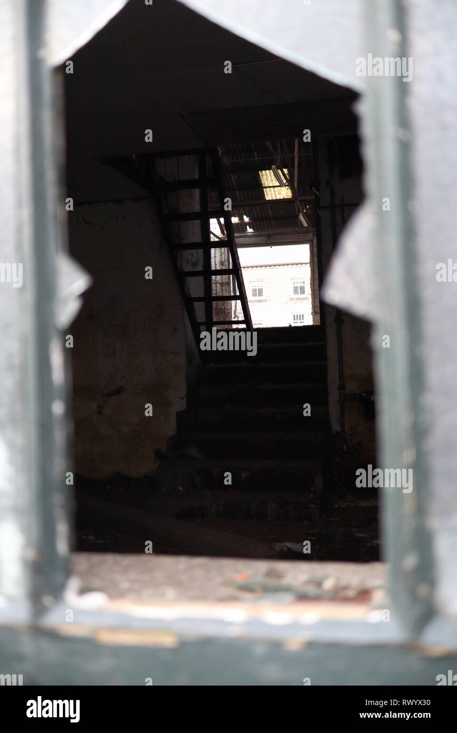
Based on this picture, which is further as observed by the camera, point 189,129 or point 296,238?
point 296,238

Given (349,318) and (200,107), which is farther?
(349,318)

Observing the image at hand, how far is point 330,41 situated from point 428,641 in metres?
1.47

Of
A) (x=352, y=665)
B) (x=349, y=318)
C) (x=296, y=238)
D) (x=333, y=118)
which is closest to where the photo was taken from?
(x=352, y=665)

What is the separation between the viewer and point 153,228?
19.6 ft

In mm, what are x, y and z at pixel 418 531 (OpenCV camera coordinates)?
(437, 380, 1297)

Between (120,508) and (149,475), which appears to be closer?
(120,508)

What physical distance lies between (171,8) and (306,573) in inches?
109

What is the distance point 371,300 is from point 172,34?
2.51 metres

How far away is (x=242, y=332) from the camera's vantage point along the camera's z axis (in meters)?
6.71

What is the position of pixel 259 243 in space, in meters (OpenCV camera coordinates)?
(0.71, -2.78, 12.73)

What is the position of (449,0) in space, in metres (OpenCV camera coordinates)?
(0.54, -0.89, 1.38)

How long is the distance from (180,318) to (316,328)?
6.85 ft

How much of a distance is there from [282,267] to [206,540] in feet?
49.4

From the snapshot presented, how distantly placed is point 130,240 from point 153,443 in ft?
7.15

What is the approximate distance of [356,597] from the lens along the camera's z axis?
1428 millimetres

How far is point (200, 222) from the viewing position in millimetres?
7258

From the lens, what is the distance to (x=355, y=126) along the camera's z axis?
4.64 meters

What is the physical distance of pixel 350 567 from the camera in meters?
1.62

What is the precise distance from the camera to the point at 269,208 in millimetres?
11164

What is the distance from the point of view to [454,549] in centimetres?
130

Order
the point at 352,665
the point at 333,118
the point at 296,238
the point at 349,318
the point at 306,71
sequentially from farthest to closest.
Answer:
the point at 296,238
the point at 349,318
the point at 333,118
the point at 306,71
the point at 352,665

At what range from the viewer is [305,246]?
18.8 metres
